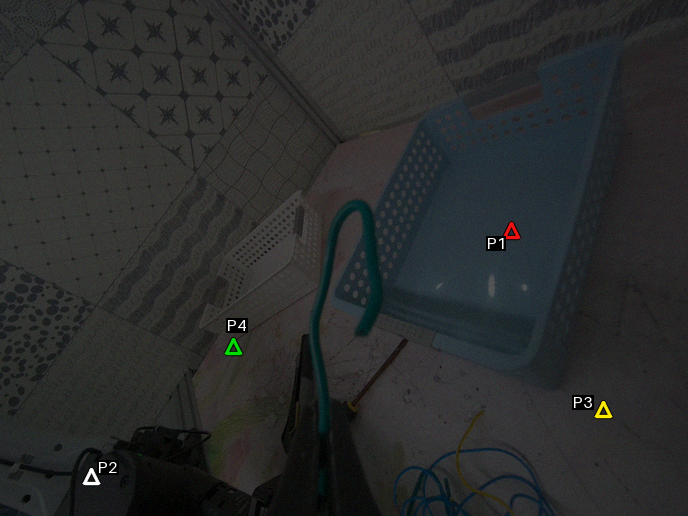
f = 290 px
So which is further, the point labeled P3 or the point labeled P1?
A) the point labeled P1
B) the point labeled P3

A) the point labeled P1

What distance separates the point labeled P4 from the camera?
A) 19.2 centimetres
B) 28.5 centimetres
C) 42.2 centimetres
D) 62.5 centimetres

D) 62.5 centimetres

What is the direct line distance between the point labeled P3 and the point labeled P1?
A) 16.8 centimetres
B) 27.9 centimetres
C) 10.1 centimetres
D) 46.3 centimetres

A) 16.8 centimetres

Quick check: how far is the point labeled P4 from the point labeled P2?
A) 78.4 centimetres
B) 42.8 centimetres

B) 42.8 centimetres

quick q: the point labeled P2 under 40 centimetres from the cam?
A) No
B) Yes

B) Yes

